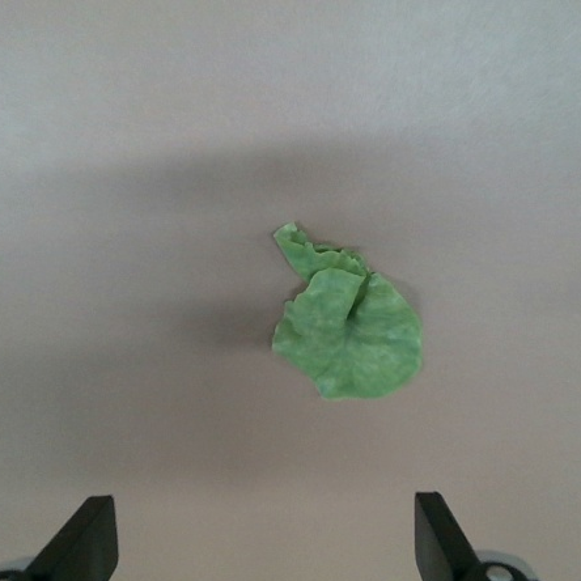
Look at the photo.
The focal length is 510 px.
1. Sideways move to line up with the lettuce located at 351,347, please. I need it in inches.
Right: 2.0 in.
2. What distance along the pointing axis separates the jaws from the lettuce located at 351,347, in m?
0.213 m.
